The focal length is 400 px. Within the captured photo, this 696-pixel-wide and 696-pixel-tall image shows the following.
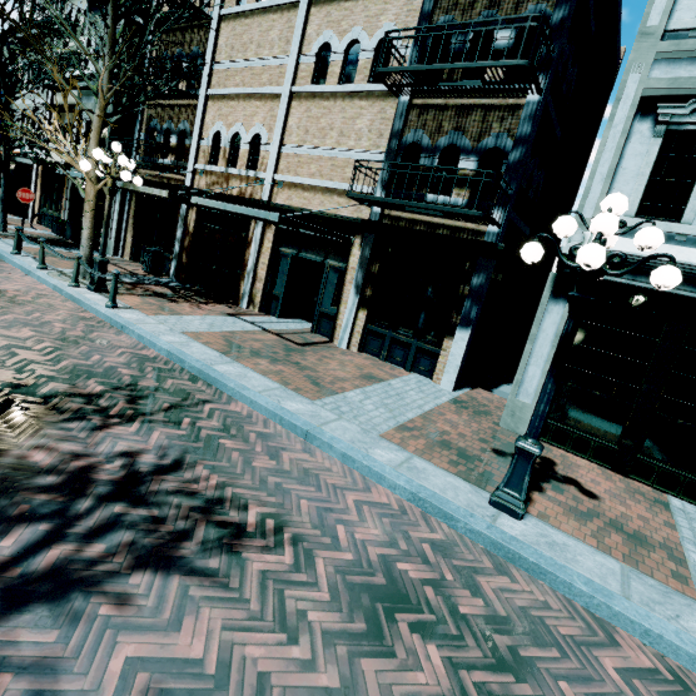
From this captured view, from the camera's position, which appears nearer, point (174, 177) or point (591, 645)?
point (591, 645)

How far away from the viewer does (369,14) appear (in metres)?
9.88

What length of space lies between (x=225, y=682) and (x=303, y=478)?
228 centimetres

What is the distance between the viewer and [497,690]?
2873 millimetres

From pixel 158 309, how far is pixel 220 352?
3.18 metres

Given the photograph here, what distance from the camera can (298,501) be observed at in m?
4.27

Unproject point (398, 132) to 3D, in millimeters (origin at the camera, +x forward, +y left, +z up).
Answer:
(9505, -1235, 5276)

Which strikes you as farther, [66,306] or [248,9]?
[248,9]

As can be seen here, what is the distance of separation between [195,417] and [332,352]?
5.04m

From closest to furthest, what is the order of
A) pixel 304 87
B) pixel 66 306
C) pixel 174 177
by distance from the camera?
pixel 66 306 → pixel 304 87 → pixel 174 177

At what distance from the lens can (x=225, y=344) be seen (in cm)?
850

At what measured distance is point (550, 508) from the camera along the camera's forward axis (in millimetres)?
5232

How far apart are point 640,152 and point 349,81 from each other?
7.42 m

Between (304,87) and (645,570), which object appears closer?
(645,570)

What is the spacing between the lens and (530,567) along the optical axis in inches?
161

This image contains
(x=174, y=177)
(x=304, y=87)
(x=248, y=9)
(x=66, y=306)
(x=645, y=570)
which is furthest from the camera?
(x=174, y=177)

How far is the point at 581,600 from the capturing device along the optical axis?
3875mm

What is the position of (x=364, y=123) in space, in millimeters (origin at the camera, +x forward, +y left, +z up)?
(10161, -442, 5884)

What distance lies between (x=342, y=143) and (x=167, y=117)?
28.2ft

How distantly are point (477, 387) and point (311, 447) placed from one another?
23.0ft

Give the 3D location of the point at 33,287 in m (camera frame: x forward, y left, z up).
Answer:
(9.55, 7.67, 1.50)

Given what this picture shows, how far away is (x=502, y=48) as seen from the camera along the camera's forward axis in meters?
8.25

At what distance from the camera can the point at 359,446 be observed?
217 inches
